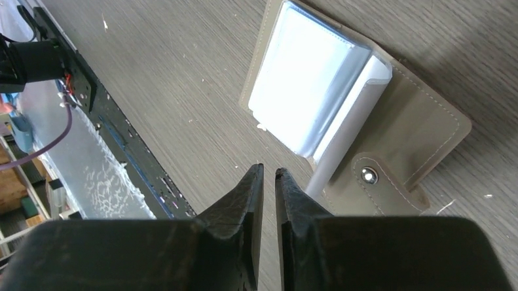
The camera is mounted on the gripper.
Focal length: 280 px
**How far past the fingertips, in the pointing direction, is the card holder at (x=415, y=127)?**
Around 21 mm forward.

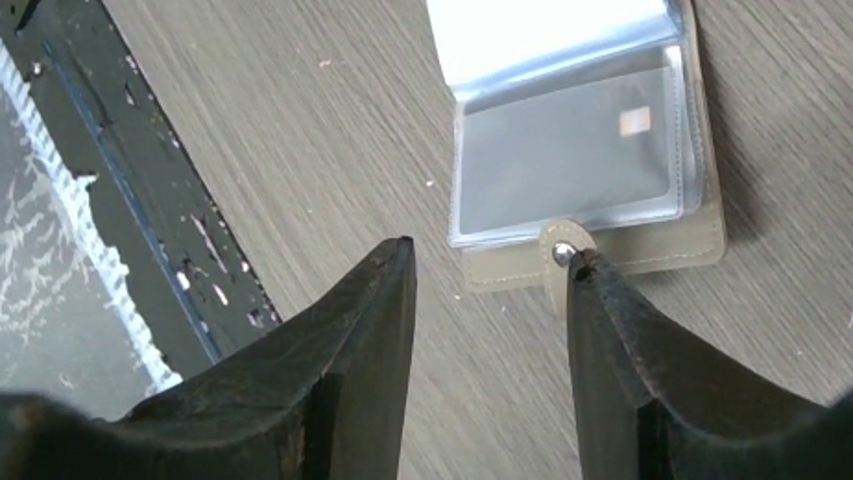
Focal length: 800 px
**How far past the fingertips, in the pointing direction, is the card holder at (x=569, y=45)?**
Around 129 mm forward.

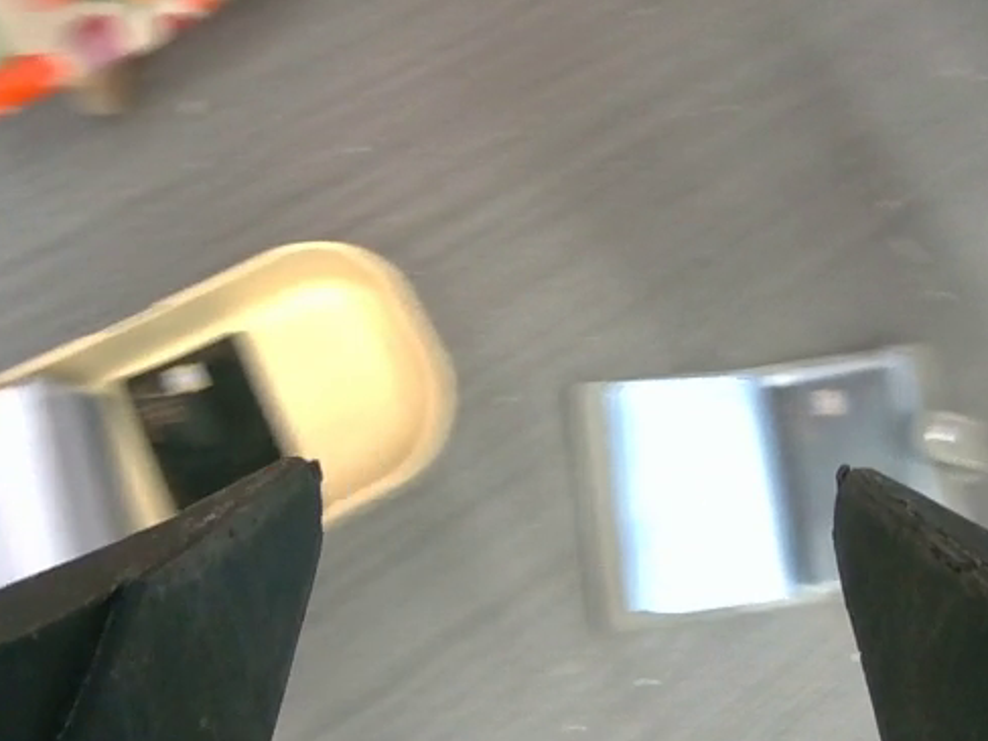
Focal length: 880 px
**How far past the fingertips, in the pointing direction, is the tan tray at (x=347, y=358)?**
Around 162 mm forward.

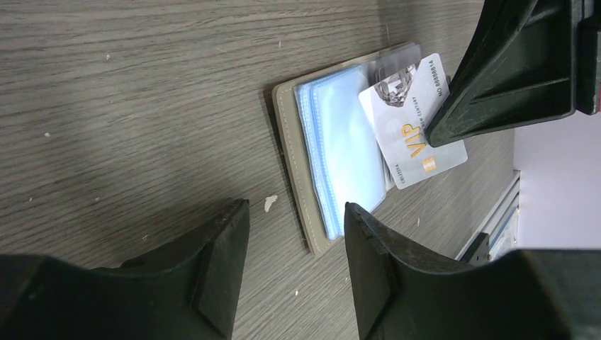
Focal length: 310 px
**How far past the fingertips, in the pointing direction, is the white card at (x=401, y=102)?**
Around 81 mm forward.

